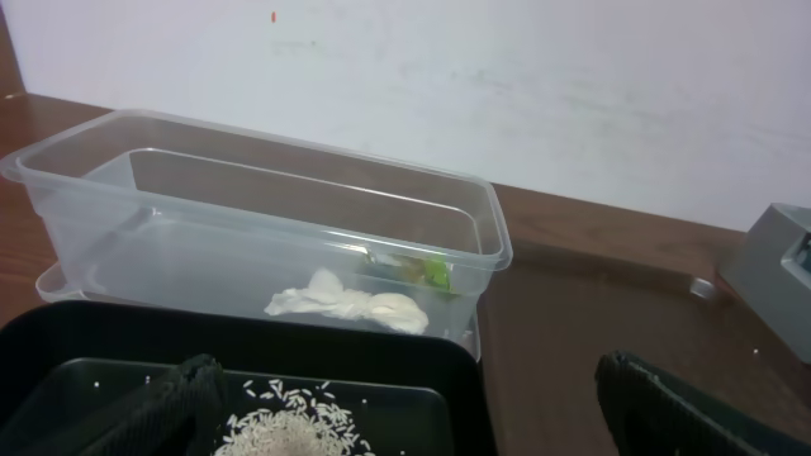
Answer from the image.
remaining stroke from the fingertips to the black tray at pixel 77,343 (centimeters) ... 13
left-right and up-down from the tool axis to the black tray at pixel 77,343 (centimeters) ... 21 left; 11 down
